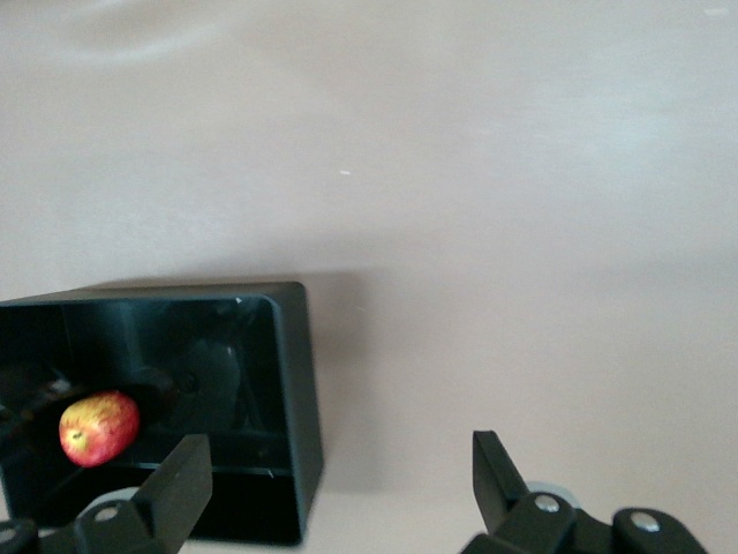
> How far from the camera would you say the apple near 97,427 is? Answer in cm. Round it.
It's 46 centimetres away.
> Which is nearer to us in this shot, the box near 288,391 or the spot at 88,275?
Closer: the box near 288,391
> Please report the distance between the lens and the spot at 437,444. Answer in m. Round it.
Depth: 0.47 metres.
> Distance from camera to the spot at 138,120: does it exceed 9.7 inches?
Yep
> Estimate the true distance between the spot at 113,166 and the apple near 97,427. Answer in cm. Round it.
Straight line: 28 centimetres.
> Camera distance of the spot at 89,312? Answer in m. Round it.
About 0.50 metres from the camera.
